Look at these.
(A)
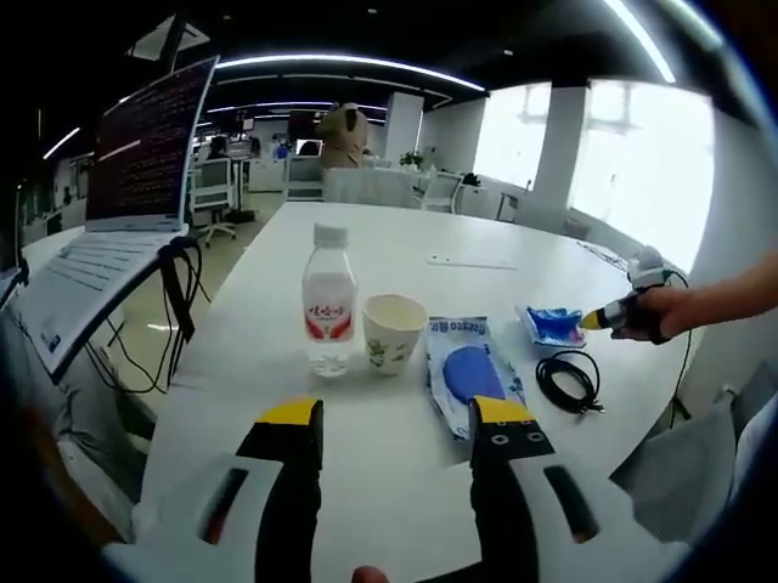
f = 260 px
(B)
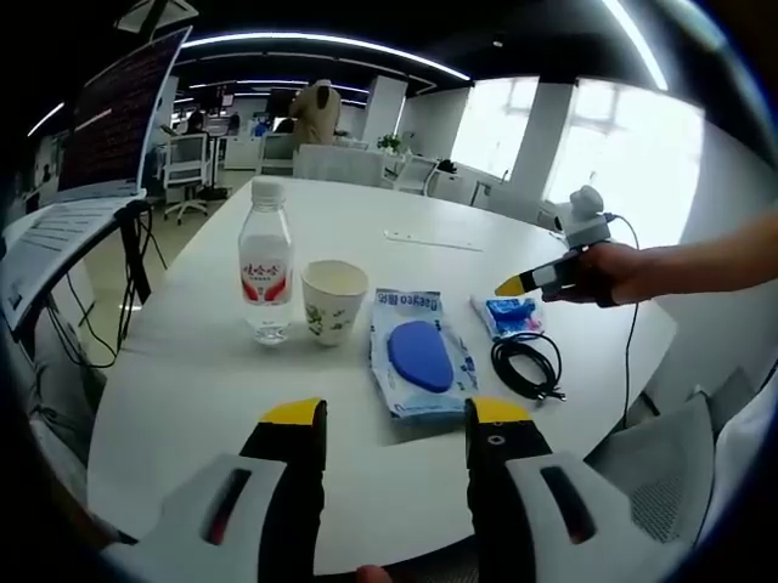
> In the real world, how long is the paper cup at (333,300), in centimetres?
9.7 cm
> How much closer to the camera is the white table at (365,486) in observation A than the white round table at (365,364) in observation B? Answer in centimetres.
10.0 cm
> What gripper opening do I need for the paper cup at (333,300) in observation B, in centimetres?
6.1 cm
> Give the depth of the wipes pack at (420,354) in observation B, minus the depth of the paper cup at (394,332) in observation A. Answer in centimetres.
3.9 cm
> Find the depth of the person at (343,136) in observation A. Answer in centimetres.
198.4 cm
